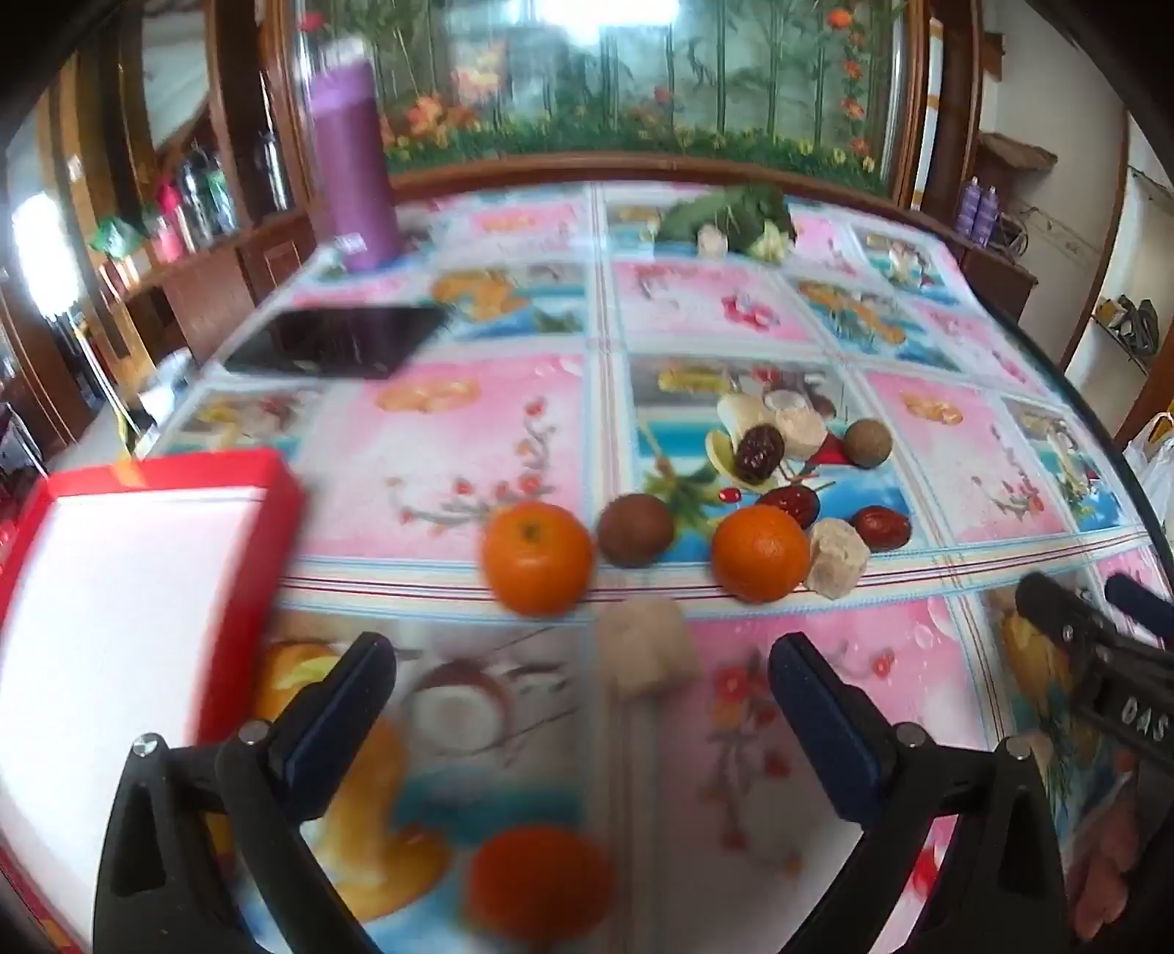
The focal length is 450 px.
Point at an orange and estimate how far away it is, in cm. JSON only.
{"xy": [536, 551], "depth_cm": 12.2}
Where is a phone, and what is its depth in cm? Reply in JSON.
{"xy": [373, 339], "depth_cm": 24.1}
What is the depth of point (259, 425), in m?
0.212
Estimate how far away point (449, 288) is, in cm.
30.4
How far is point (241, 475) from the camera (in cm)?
15.5
